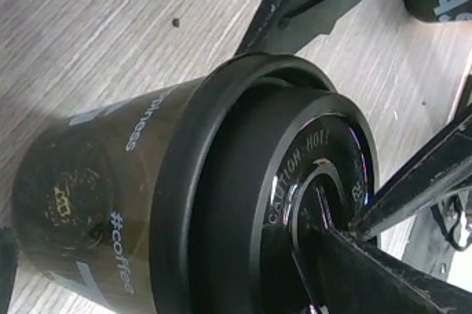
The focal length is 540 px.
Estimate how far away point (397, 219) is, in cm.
14.7
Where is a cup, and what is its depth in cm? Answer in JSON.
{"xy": [174, 203], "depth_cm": 11.7}
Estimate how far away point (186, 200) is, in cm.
11.6
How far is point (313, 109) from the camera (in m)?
0.132
